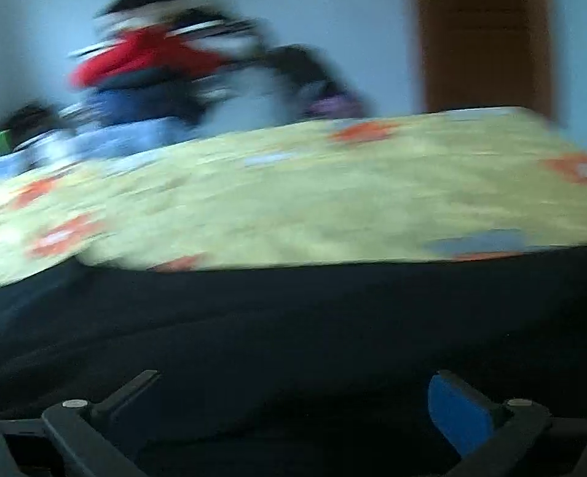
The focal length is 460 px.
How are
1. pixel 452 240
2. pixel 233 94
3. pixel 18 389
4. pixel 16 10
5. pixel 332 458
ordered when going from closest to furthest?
pixel 332 458 < pixel 18 389 < pixel 452 240 < pixel 233 94 < pixel 16 10

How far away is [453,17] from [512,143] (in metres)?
2.010

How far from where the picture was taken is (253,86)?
2.061 meters

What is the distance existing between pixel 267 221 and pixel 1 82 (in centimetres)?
312.7

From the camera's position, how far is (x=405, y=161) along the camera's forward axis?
1.570ft

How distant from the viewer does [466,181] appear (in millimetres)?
406

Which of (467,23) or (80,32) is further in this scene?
(80,32)

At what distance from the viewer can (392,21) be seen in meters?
2.226

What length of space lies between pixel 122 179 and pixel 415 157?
419 millimetres

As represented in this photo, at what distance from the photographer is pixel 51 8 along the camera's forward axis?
96.16 inches

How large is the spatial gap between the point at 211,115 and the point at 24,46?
69.69 inches

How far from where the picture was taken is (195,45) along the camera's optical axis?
197.7 cm

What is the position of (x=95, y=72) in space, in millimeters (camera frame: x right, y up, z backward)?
(-950, 813, -1969)

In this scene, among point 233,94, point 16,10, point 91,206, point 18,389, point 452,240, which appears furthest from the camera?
point 16,10

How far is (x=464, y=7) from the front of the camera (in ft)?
6.759

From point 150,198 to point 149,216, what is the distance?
64 millimetres

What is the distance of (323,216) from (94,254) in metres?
0.217

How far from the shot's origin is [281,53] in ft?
7.582

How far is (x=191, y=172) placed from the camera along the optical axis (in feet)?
1.963

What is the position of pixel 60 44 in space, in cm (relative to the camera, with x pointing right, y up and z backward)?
(-152.3, 129.6, -254.8)

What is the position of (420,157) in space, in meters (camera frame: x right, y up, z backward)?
(0.138, 0.090, -0.486)

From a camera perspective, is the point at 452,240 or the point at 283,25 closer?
the point at 452,240

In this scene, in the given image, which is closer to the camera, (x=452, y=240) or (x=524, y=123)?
(x=452, y=240)
